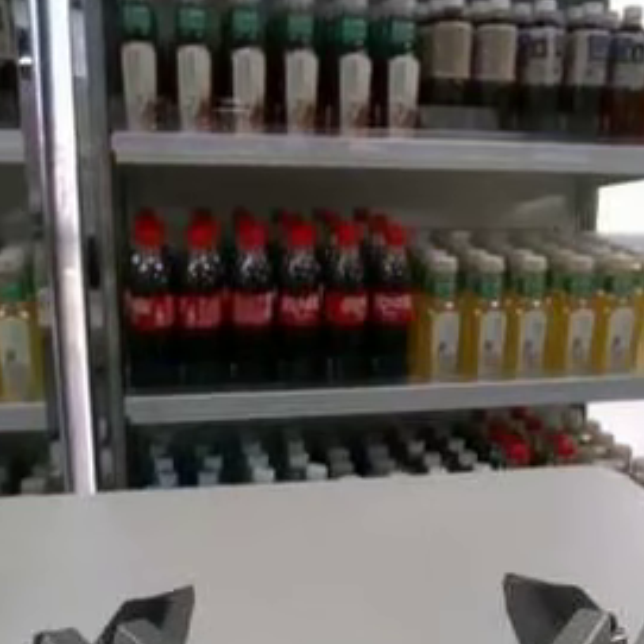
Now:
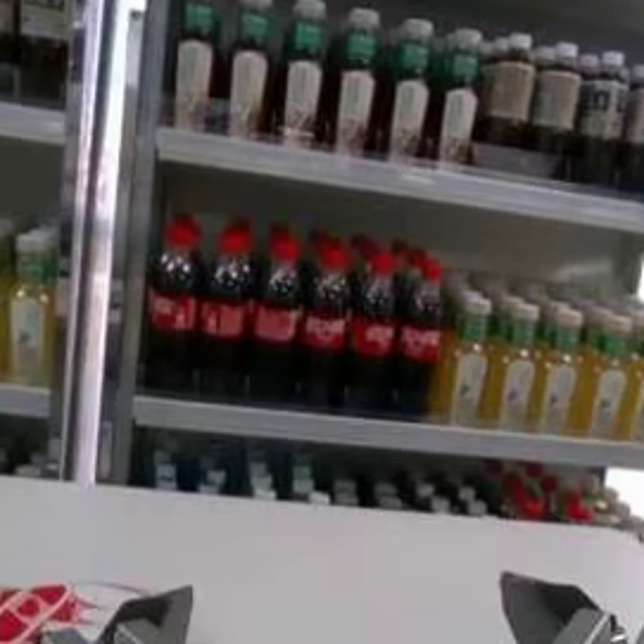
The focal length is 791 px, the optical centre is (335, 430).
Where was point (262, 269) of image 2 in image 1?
[231, 256]
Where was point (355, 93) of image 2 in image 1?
[299, 73]
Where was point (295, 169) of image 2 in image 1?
[252, 156]
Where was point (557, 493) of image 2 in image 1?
[541, 432]
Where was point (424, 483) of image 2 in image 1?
[414, 441]
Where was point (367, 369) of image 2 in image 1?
[346, 340]
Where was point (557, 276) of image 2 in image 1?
[517, 224]
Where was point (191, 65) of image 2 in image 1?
[136, 67]
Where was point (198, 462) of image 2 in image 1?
[194, 450]
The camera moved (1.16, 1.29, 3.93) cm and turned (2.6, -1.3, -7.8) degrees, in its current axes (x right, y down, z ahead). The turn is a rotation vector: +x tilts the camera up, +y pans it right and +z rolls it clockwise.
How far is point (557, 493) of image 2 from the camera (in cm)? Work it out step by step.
Match in image 1: (541, 432)
Lens distortion: small
With the camera's turn undone = (541, 432) rotated by (-2.6, 1.3, 7.8) degrees = (556, 497)
Disparity in y = 497 - 493 = 4 px, too small to triangulate
Depth by eye ≈ 134.4 cm
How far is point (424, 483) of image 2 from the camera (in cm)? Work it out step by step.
Match in image 1: (414, 441)
Lens distortion: small
With the camera's turn undone = (414, 441) rotated by (-2.6, 1.3, 7.8) degrees = (428, 489)
Disparity in y = 489 - 483 = 6 px, too small to triangulate
Depth by eye ≈ 134.7 cm
